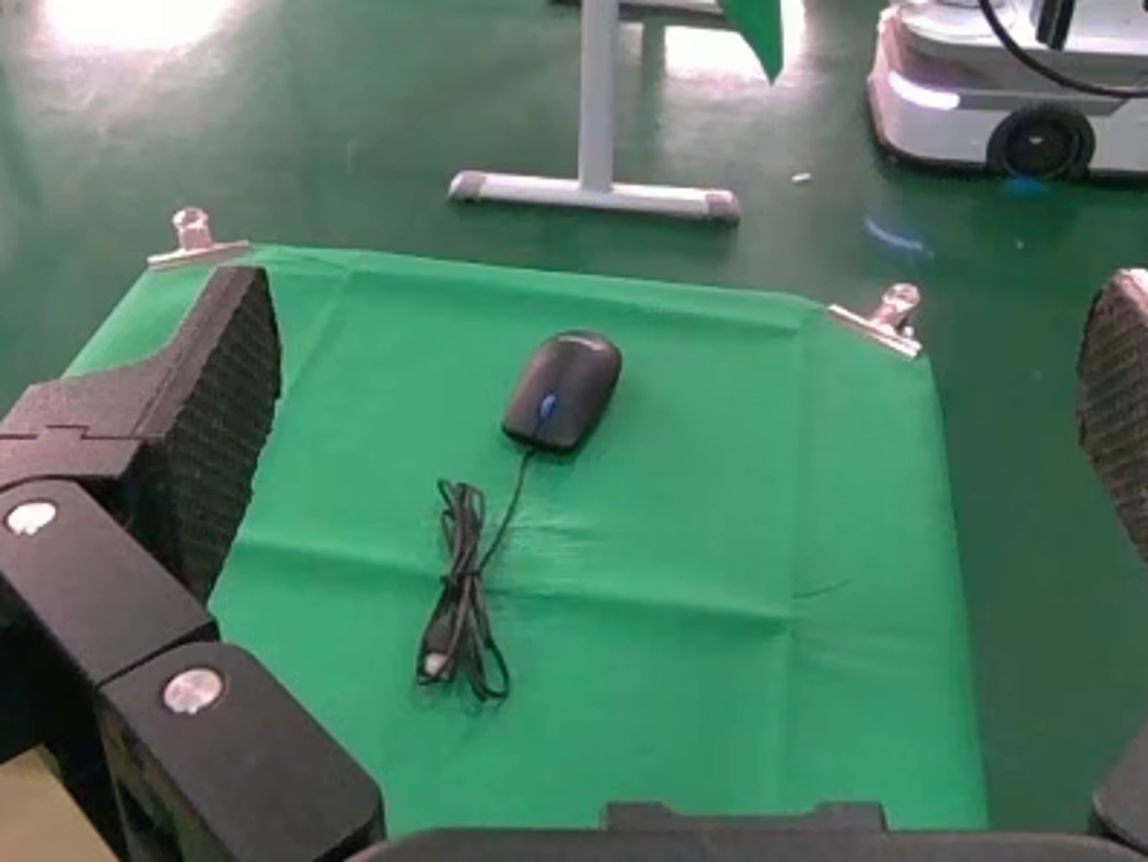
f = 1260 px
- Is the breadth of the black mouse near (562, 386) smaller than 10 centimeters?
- Yes.
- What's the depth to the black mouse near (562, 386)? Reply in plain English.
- Maybe 80.5 centimeters.
